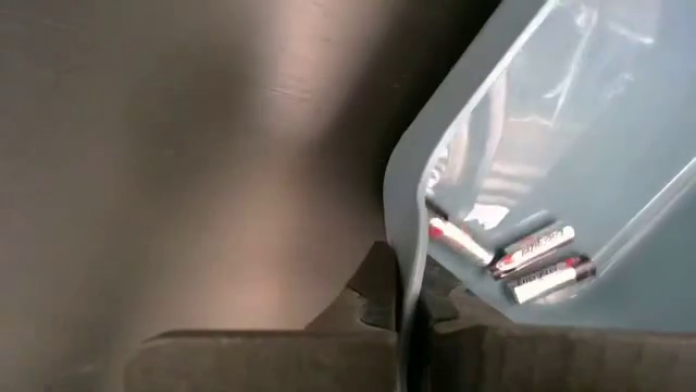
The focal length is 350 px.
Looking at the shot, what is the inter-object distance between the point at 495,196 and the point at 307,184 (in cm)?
10.3

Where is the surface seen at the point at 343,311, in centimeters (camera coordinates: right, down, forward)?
(-0.2, 2.1, 6.5)

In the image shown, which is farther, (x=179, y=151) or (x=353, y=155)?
(x=353, y=155)

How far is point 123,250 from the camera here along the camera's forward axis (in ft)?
0.49

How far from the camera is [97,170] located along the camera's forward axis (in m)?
0.14

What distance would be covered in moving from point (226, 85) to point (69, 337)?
0.430 ft

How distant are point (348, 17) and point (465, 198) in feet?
0.35

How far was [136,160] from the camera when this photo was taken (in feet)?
0.46

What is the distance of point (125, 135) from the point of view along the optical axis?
5.40 inches

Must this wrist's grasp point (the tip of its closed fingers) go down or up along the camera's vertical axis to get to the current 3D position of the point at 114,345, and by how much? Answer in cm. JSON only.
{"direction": "down", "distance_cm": 5.0}

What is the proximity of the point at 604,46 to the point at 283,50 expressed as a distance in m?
0.16

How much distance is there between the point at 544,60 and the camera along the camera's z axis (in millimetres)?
171

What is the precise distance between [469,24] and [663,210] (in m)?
0.17

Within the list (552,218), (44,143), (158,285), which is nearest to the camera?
(44,143)

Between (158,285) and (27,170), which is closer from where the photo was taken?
(27,170)

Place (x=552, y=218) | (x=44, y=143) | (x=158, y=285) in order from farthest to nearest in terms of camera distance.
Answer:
(x=552, y=218) → (x=158, y=285) → (x=44, y=143)

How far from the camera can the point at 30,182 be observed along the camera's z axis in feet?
0.43

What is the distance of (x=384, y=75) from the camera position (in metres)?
0.16

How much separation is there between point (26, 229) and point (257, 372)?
0.15 m

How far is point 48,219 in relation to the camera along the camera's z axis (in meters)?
0.14

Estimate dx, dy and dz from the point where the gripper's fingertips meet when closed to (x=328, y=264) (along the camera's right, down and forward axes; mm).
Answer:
(-23, 17, 78)

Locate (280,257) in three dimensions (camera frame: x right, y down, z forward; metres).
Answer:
(-0.036, 0.030, 0.177)

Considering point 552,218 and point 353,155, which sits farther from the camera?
point 552,218

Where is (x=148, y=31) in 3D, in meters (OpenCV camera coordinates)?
(-0.075, -0.061, 0.129)

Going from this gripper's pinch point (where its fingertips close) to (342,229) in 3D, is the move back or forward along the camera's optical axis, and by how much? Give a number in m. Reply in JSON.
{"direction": "forward", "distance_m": 0.074}

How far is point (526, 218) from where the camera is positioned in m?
0.20

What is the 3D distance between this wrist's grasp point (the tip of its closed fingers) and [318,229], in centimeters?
7.5
